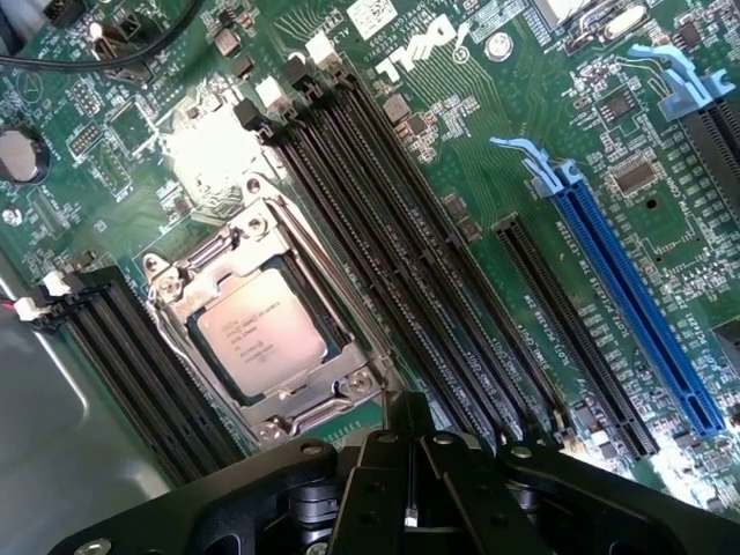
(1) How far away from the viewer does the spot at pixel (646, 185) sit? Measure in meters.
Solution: Close to 0.138 m.
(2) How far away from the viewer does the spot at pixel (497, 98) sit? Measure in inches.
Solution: The depth is 5.6 in.
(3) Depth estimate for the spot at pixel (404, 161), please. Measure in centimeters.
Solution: Roughly 14.9 cm from the viewpoint.
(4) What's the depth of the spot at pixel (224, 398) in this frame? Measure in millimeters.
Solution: About 187 mm.
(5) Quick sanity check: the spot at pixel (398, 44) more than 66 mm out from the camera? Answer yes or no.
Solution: Yes.
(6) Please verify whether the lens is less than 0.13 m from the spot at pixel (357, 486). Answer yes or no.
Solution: Yes.
